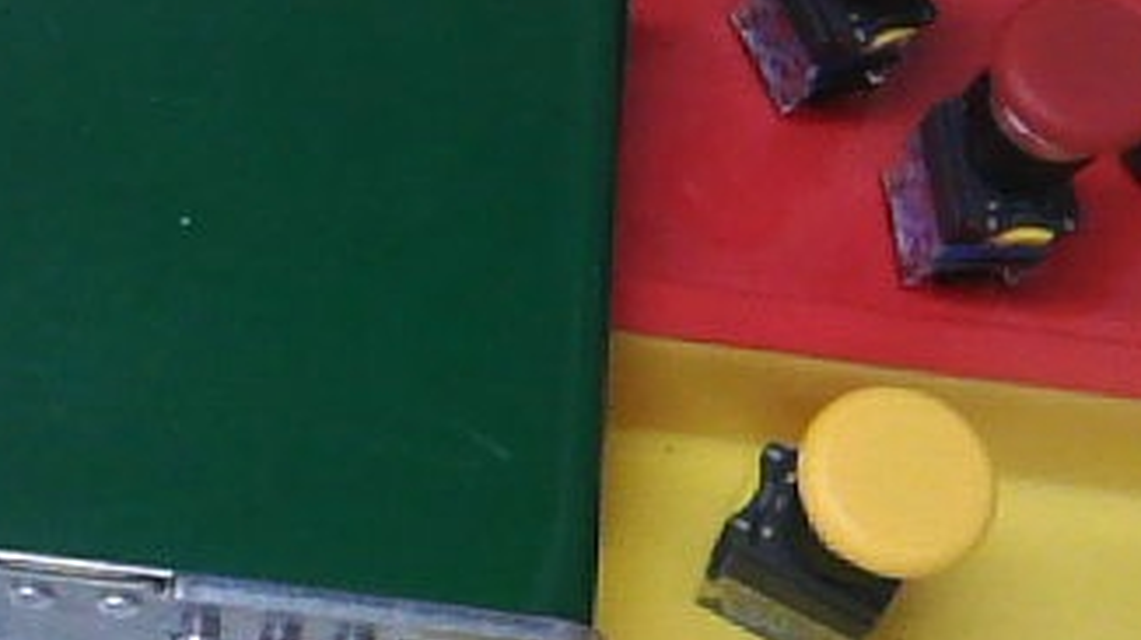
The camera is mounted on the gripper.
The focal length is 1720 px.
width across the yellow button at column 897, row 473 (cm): 4
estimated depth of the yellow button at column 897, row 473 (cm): 32
